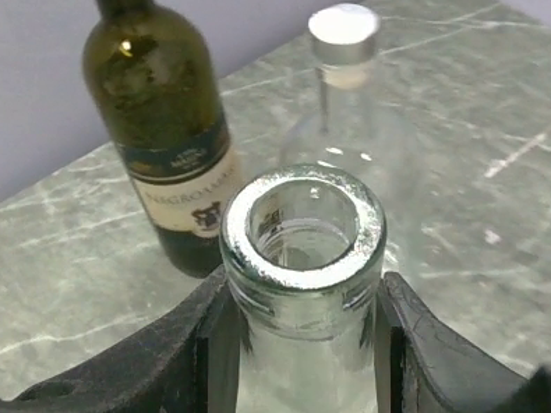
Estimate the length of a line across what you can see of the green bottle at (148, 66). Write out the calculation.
Physical span ≈ 7.0 cm
Edge pixels: (91, 93), (204, 41)
Span in the image = √((204 − 91)² + (93 − 41)²) = 124 px
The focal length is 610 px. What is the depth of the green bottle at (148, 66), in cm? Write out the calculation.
Distance = focal length × physical span ÷ span in the image = 610 × 7.0 ÷ 124 = 34.4 cm
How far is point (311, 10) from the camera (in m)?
0.71
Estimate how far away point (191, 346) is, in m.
0.10
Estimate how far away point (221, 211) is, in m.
0.42
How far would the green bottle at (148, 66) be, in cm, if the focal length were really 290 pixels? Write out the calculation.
Distance = focal length × physical span ÷ span in the image = 290 × 7.0 ÷ 124 = 16.4 cm
